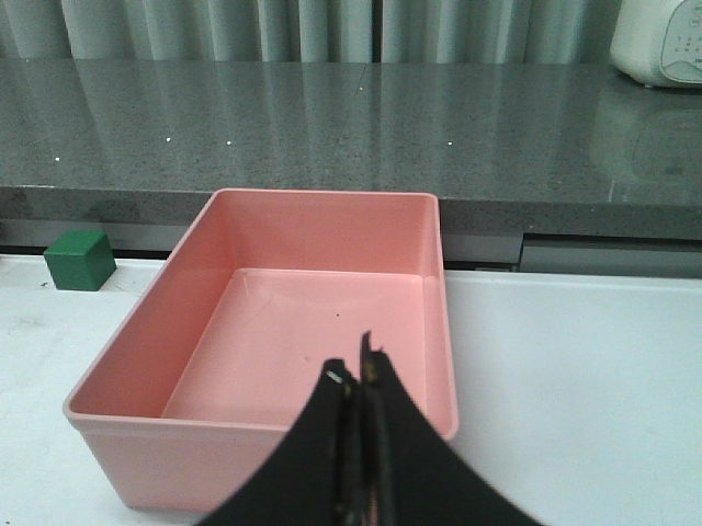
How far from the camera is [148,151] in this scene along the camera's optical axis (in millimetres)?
708

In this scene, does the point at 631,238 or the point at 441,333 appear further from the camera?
the point at 631,238

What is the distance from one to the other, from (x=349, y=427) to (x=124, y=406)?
350mm

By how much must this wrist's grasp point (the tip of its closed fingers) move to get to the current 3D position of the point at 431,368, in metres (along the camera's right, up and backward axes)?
(0.065, -0.063, -0.318)

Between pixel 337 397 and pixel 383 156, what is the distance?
61.4cm

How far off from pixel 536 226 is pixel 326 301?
242mm

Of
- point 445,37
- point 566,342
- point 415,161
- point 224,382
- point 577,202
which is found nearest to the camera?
point 224,382

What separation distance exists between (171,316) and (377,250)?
236 millimetres

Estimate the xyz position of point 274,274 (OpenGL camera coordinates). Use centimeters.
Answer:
(-8.3, -2.8, -61.9)

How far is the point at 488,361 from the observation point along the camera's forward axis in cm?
49.9

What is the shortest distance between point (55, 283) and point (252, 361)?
0.884ft

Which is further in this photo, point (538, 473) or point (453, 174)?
point (453, 174)

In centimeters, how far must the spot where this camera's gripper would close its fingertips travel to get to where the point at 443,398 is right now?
25.5

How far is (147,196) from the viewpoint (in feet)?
2.000

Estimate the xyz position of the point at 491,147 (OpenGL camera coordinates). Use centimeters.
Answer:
(18.8, 13.4, -70.5)

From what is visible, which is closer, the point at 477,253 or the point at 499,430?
the point at 499,430

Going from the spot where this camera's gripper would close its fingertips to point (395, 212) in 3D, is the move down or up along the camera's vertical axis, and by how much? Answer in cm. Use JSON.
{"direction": "up", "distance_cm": 7.3}

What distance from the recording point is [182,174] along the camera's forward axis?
2.114 feet

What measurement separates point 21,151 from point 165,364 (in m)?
0.436

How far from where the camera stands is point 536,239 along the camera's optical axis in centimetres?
61.4

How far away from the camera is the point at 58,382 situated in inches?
19.19

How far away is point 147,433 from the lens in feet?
1.063

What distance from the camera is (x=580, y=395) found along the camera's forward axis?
464 mm

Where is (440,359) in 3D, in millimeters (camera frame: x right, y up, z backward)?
(66, -78, -384)

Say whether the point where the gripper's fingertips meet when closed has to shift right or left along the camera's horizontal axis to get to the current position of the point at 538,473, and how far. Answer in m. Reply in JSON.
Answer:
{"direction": "right", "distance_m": 0.137}

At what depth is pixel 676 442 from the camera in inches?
16.60

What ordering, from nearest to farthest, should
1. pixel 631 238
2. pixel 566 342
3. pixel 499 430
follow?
pixel 499 430 → pixel 566 342 → pixel 631 238
